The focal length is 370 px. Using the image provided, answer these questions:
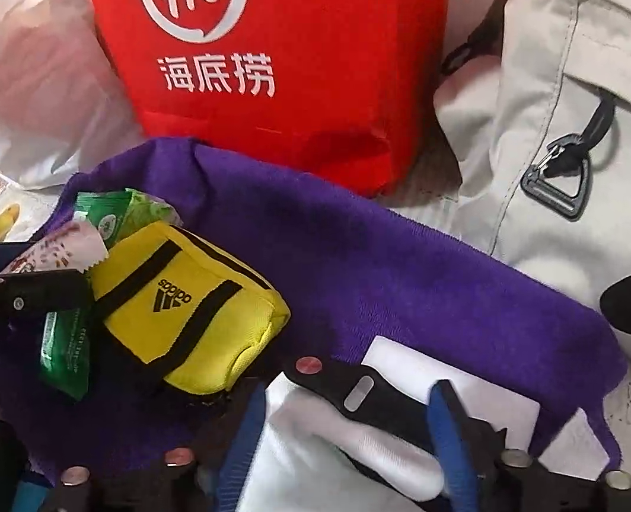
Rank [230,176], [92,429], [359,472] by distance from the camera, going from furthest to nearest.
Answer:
1. [230,176]
2. [92,429]
3. [359,472]

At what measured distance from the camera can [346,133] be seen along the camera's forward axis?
195 mm

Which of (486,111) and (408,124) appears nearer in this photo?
(486,111)

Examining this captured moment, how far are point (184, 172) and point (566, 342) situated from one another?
0.256 metres

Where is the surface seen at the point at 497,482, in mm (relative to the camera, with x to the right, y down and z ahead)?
(41, 51, 63)

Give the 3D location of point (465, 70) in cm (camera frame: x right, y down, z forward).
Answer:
(8.6, -11.4, 18.5)

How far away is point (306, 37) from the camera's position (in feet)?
0.516

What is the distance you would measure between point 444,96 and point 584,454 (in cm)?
18.9

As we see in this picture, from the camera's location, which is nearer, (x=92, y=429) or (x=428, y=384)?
(x=428, y=384)

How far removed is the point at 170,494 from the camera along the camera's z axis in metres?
0.060

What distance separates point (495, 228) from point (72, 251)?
0.699ft

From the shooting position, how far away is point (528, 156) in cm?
14.9

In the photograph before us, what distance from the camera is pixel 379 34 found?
0.144m

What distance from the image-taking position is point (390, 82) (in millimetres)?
164

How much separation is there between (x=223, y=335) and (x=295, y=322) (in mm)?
45

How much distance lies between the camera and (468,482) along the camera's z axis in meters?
0.067

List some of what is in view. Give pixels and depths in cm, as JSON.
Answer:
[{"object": "white card", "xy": [483, 394], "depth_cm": 12.6}, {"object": "black strap", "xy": [370, 394], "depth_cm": 12.8}, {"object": "white glove", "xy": [340, 495], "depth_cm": 10.7}]

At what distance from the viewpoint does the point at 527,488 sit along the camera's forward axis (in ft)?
0.184
